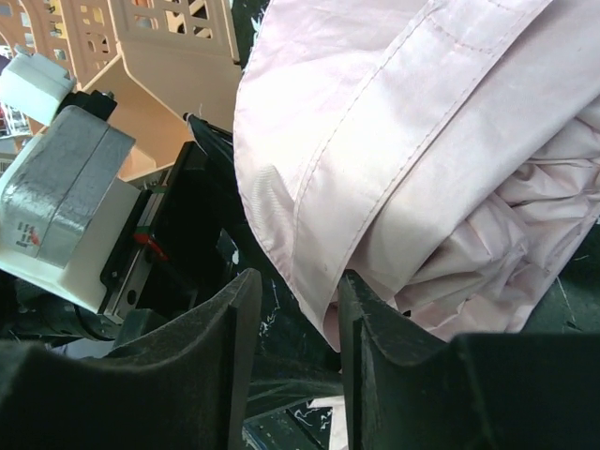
The side of the gripper that the peach plastic organiser @ x=147, y=51 is on is the left.
To line up with the pink fabric @ x=438, y=116, the gripper must shift right.
Measured from the fingertips, the pink strap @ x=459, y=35 is 9.3 cm away.
Seen from the camera, the pink fabric @ x=438, y=116 lies at a depth of 10.8 cm.
